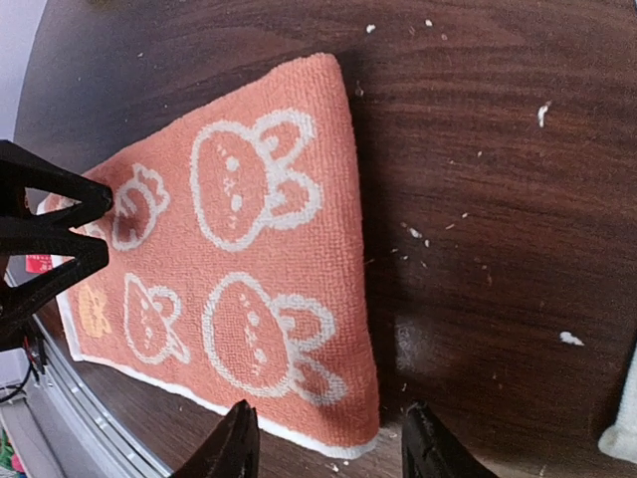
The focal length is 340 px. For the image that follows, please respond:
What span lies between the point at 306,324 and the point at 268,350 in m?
0.023

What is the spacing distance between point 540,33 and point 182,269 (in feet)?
0.540

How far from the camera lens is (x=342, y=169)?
0.097 m

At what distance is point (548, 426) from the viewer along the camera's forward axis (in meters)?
0.083

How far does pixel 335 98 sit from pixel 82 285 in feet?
0.704

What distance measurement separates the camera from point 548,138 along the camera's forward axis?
8.2 centimetres

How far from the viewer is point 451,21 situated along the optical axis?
0.092 metres

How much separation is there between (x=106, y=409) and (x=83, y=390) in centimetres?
5.8

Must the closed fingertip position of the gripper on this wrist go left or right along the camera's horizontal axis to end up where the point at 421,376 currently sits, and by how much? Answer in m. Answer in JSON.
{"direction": "right", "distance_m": 0.032}

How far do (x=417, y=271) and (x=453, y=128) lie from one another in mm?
46

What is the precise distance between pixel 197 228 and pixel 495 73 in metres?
0.124

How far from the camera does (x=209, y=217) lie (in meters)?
0.128

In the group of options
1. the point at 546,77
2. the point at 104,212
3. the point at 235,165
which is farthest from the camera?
the point at 104,212

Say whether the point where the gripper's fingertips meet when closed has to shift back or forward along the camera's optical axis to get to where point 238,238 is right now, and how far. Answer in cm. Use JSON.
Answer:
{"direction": "forward", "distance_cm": 2.8}

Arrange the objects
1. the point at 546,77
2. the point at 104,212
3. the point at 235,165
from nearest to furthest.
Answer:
the point at 546,77
the point at 235,165
the point at 104,212

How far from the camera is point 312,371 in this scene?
0.103 m

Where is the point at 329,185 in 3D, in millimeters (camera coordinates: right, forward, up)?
(2, 97, 15)

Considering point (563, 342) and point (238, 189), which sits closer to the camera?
point (563, 342)

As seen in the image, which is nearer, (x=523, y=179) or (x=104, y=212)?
(x=523, y=179)

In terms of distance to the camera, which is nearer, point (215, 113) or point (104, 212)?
point (215, 113)

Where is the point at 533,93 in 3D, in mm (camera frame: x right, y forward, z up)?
(64, 83, 44)

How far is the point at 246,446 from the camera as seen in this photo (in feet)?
0.268

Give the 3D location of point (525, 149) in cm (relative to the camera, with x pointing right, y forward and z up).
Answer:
(6.0, 8.6, 2.6)

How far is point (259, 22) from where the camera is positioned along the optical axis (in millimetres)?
129

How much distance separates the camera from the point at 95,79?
21.3 centimetres

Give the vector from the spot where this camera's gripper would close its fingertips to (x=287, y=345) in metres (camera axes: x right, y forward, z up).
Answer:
(-0.014, 0.017, 0.018)

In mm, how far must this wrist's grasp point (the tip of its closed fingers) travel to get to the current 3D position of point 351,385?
13
